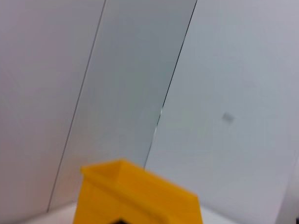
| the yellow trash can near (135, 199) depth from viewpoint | 48.2 centimetres |
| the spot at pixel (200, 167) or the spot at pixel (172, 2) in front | the spot at pixel (172, 2) |
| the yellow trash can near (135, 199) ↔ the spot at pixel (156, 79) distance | 40.5 centimetres |
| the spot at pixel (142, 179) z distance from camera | 61.6 centimetres |
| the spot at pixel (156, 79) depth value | 81.3 centimetres |
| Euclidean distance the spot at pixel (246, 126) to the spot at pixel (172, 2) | 38.4 centimetres |
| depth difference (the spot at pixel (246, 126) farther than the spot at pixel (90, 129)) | 20.5 centimetres |
